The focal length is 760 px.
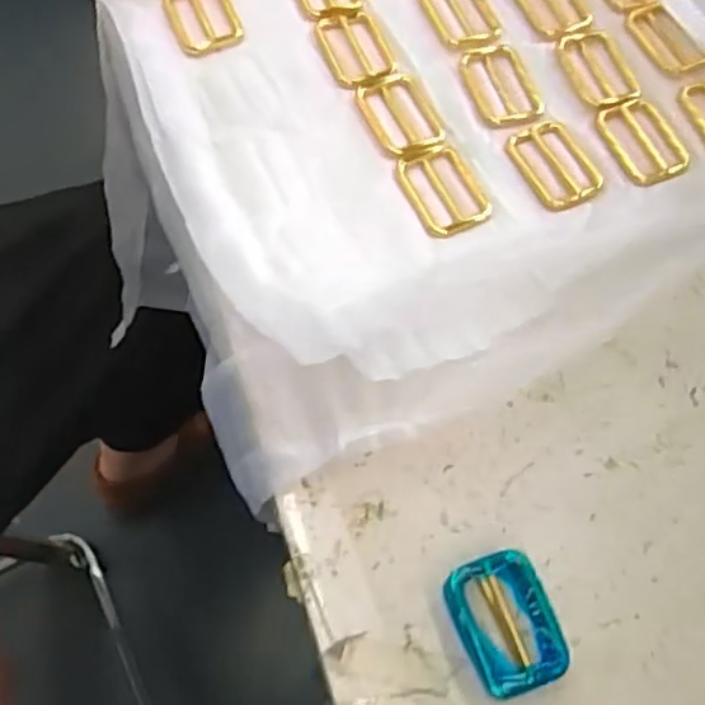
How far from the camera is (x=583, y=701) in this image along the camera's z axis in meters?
0.256

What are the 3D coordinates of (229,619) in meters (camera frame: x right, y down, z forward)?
(-0.158, 0.343, 0.987)

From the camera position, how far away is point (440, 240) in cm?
32.5

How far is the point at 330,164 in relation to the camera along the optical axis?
0.342 metres

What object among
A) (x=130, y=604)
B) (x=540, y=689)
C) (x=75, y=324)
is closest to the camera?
(x=540, y=689)

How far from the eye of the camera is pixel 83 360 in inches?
20.93

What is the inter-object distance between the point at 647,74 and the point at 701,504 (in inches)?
8.21

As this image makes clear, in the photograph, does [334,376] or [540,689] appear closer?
[540,689]

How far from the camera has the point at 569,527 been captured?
280 mm

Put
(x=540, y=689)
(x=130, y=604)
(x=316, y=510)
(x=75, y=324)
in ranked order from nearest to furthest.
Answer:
(x=540, y=689), (x=316, y=510), (x=75, y=324), (x=130, y=604)

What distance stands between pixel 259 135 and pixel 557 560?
22.1 centimetres

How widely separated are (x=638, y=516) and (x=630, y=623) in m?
0.039

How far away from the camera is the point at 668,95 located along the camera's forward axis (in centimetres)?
36.2

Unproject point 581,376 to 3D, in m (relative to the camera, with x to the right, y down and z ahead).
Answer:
(0.091, 0.010, 0.303)

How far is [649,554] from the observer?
0.275m

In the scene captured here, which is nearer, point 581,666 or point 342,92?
point 581,666

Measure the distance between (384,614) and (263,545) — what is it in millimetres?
762

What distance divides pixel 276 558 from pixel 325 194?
0.764m

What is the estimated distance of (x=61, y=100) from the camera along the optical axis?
6.916 ft

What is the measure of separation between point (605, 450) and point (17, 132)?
2.250m

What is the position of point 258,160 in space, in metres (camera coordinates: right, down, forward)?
(-0.042, -0.086, 0.343)

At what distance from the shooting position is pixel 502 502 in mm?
284

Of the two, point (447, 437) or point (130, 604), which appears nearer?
point (447, 437)
